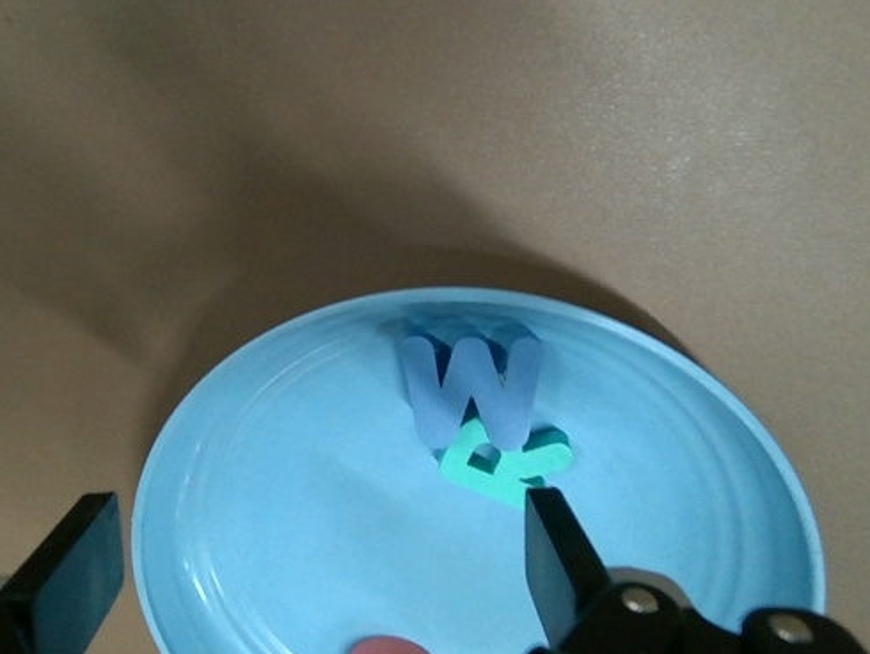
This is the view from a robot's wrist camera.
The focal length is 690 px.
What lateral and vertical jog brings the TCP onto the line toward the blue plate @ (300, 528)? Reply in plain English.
Just 11 mm left and 38 mm down.

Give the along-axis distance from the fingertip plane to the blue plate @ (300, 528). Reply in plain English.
55 mm ahead.

